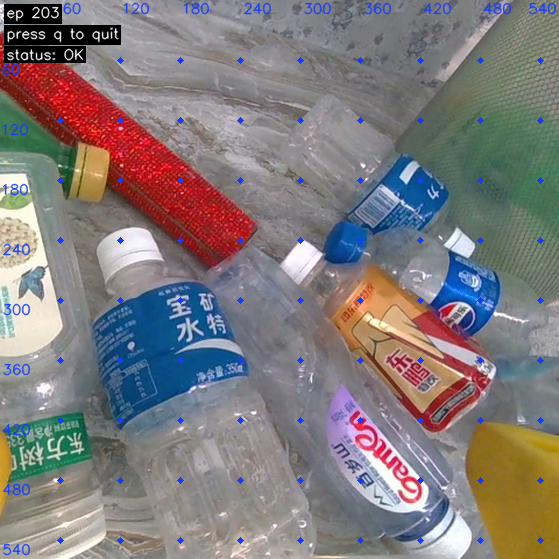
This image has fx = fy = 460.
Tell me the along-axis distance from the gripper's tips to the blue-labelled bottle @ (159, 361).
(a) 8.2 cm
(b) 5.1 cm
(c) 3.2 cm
a
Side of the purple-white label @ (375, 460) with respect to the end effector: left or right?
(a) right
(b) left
a
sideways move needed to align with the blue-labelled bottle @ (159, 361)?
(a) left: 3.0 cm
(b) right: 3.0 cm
a
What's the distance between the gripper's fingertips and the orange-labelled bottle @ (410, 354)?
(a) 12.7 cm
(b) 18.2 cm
b
